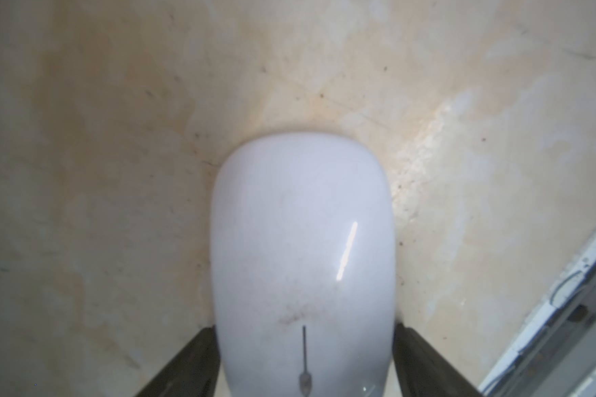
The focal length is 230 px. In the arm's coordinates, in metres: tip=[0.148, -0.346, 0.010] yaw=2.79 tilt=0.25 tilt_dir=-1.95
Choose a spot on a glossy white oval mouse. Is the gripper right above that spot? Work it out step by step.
Glossy white oval mouse: pixel (309, 300)
Where the gripper would land: (298, 331)
Error right in the picture ~ 0.003 m
Error up in the picture ~ 0.027 m
Picture right, in the arm's axes = (cos(yaw), sin(yaw)) = (cos(2.79), sin(2.79)) = (-0.939, 0.344)
Picture up, in the arm's axes = (-sin(yaw), cos(yaw)) = (-0.344, -0.939)
Move = error right * picture right + error up * picture up = 0.003 * (-0.939, 0.344) + 0.027 * (-0.344, -0.939) = (-0.012, -0.024) m
Goal = tip + move = (0.148, -0.346) + (-0.012, -0.024) = (0.136, -0.370) m
Distance to move = sqrt((-0.012)**2 + (-0.024)**2) = 0.027 m
Lined up (within 0.02 m)? 0.027 >= 0.02, so no
